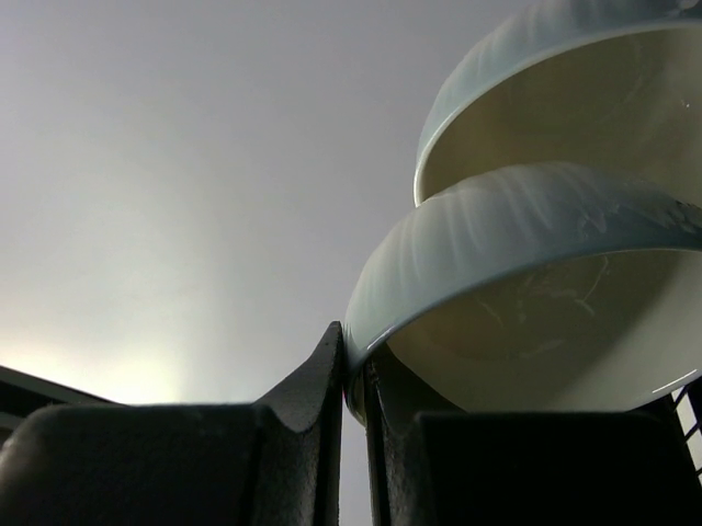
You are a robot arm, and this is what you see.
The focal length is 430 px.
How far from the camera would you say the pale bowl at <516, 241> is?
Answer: 0.095 m or so.
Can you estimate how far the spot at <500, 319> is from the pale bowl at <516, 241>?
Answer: Just about 0.082 m.
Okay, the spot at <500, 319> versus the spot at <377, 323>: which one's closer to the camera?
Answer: the spot at <377, 323>
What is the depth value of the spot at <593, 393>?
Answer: That's 0.159 m.
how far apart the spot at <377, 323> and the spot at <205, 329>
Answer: They're about 0.640 m apart.
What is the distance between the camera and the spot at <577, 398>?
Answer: Around 0.162 m.
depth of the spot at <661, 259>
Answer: Approximately 0.137 m.
